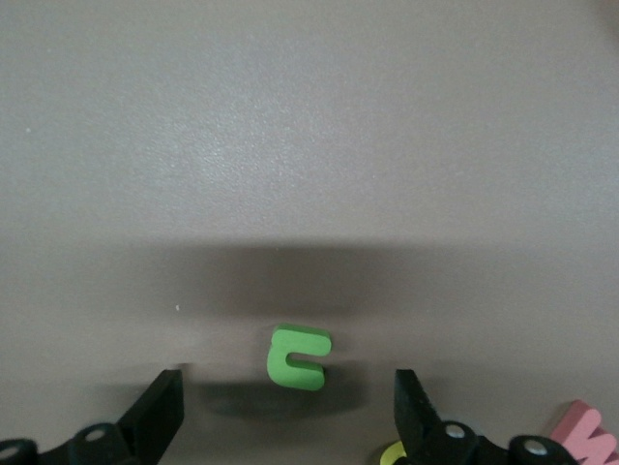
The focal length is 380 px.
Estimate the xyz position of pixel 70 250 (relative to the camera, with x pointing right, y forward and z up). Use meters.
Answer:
(-0.096, 0.147, -0.005)

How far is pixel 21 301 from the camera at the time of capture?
147mm

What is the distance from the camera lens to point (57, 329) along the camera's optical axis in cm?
14.9

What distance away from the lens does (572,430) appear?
0.162 metres

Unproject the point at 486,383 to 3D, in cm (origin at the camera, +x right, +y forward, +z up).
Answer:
(7.6, 16.4, -6.4)

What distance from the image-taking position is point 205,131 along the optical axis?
0.147 metres

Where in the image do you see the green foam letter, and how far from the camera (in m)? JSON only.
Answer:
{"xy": [280, 357], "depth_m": 0.151}

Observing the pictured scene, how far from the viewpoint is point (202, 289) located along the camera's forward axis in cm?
15.2

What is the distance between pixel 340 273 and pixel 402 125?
66 millimetres

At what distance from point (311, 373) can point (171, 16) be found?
151 millimetres

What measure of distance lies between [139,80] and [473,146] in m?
0.137

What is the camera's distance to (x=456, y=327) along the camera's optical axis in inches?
6.33

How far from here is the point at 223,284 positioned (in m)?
0.152

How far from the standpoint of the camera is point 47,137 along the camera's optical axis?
14.3 cm

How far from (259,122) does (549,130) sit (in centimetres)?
12.2
